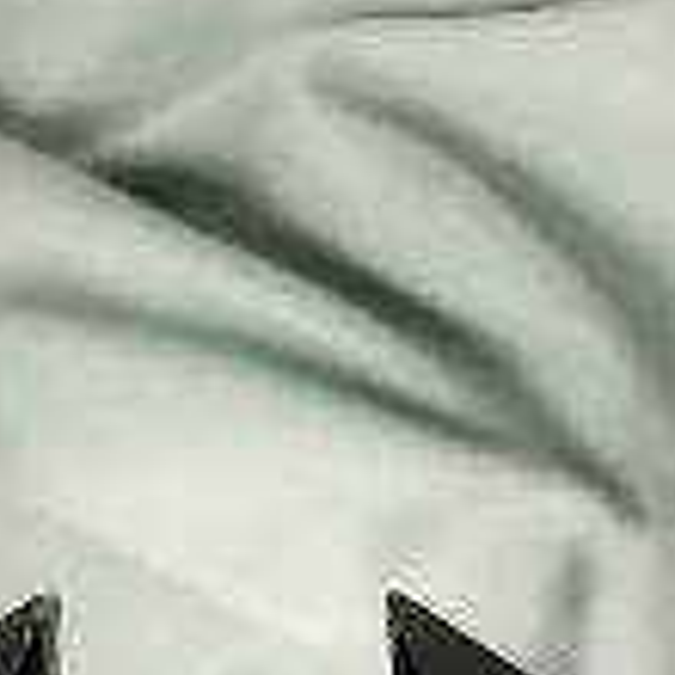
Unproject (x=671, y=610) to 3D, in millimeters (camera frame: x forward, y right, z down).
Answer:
(284, 65, 54)

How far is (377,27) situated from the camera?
28.5 cm

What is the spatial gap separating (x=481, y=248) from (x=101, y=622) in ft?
0.442

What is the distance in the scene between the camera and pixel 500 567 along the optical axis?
0.300 meters

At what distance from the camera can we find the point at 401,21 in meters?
0.283

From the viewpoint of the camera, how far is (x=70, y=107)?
12.20 inches

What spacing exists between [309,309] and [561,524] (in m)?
0.067

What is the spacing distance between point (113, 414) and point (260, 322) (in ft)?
0.153

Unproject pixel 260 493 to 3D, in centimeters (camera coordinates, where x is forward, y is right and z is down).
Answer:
(31.3, -1.7, 3.5)

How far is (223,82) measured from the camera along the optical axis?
0.979ft

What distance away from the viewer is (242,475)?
0.313 meters

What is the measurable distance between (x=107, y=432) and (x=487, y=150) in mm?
108

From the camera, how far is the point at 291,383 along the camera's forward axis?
30.2 cm

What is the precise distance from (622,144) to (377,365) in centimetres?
6.4

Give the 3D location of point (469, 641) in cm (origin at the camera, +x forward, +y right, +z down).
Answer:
(15.6, 1.4, 3.3)

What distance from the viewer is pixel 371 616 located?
31.4cm

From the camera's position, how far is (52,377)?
0.324m
